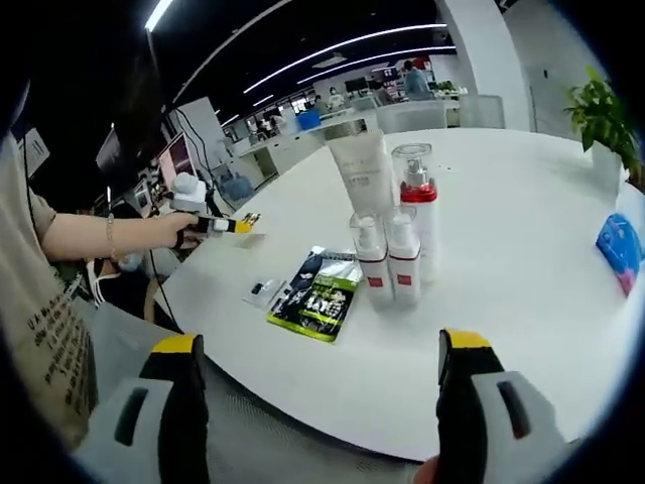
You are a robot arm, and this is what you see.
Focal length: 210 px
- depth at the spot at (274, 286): 342 mm
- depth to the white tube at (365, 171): 198 mm
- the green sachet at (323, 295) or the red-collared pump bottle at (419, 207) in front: the red-collared pump bottle
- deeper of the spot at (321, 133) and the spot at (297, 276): the spot at (321, 133)
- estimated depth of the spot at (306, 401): 175 mm
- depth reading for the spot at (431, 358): 168 mm
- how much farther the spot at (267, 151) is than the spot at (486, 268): 3246 mm
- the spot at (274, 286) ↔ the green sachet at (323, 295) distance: 97 mm
